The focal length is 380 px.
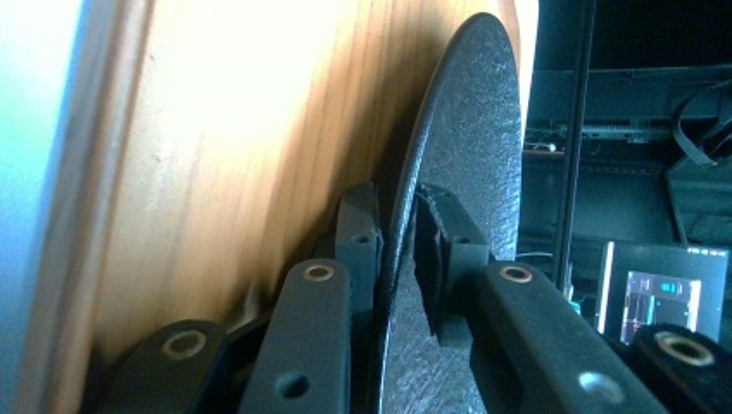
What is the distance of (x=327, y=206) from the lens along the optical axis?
0.092 m

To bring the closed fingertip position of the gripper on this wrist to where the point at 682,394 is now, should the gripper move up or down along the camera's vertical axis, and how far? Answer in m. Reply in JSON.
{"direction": "down", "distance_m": 0.016}

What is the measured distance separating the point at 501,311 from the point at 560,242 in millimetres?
1162

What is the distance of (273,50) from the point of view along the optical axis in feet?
0.268

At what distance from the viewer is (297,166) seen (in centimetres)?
9.4

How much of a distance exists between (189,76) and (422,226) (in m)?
0.064

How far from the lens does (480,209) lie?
0.751 feet

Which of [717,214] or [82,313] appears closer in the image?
[82,313]

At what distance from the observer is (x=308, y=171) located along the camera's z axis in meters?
0.098

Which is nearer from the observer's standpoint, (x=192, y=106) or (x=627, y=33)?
(x=192, y=106)

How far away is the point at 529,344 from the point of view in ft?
0.183

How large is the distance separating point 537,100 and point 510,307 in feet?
4.934

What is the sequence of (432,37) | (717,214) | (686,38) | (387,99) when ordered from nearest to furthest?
(387,99) → (432,37) → (686,38) → (717,214)

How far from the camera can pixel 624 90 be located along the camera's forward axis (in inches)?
48.58

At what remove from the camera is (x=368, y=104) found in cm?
12.0

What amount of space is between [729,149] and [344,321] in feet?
5.847

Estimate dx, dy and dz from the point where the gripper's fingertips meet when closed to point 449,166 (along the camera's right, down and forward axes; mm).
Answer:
(33, -29, 71)

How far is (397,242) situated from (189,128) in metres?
0.052

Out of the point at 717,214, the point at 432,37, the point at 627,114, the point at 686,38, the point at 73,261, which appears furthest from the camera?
the point at 717,214

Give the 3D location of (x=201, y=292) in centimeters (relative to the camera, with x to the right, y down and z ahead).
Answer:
(-3.2, 1.6, 7.3)

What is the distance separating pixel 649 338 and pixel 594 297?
1.696m

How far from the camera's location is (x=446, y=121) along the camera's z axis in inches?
6.86

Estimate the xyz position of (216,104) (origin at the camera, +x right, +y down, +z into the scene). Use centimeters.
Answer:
(-2.8, -2.0, 7.0)

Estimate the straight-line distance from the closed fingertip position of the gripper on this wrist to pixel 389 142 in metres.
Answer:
0.035

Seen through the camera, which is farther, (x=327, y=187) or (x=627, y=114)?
(x=627, y=114)

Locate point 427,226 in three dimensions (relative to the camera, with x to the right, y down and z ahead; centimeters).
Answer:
(1.6, 0.5, 9.5)

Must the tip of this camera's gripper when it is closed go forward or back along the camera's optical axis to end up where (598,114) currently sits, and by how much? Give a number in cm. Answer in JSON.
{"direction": "forward", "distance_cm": 124.3}
